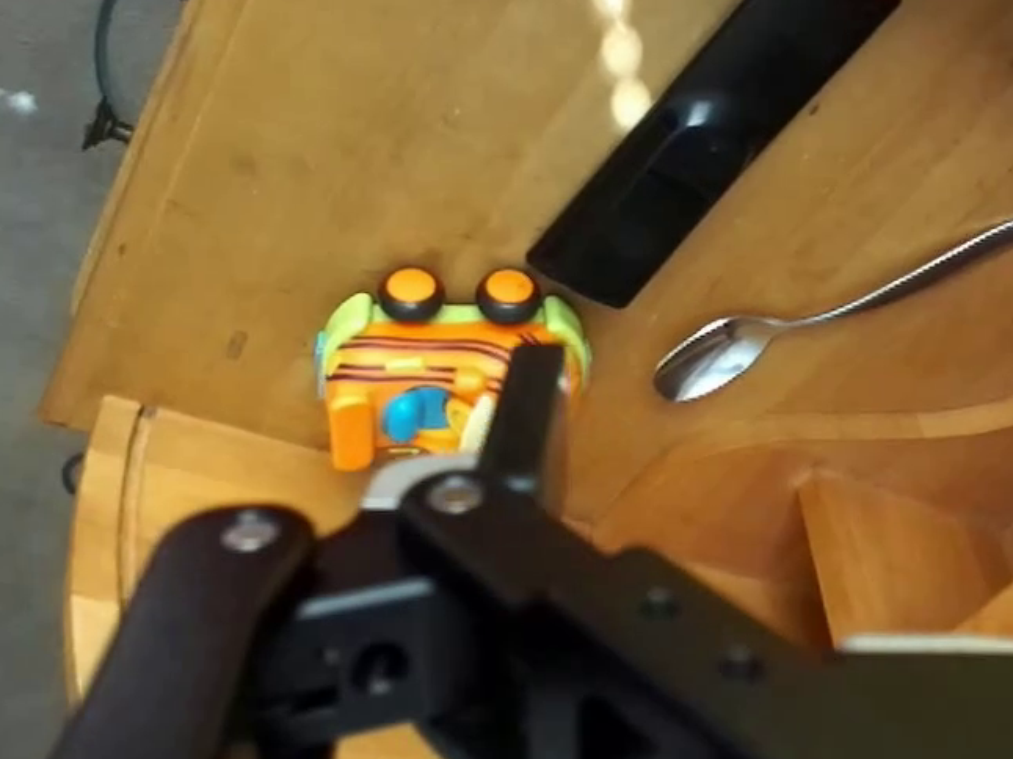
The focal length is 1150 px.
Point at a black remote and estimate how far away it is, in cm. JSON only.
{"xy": [723, 119], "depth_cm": 46.6}
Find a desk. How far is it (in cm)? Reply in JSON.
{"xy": [350, 104], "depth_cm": 45.9}
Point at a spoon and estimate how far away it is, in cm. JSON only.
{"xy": [714, 356], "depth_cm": 56.6}
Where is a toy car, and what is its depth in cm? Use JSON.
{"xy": [441, 367], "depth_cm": 50.0}
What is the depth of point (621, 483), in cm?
63.7
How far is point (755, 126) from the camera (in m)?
0.471
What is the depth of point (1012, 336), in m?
0.597
